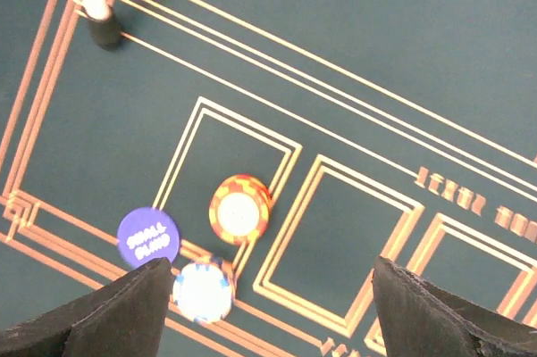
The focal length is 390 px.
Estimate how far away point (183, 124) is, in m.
0.272
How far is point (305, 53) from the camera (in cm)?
25.7
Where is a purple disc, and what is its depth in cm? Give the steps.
Position in the image: (146, 234)
Opposite edges: (118, 241), (178, 230)
Apparent size = √((178 − 118)² + (241 − 230)²) = 61 px
True size ≈ 4.6 cm
Depth = focal length × true size / apparent size = 390 × 4.6 / 61 = 29.4 cm
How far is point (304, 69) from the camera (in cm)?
25.8
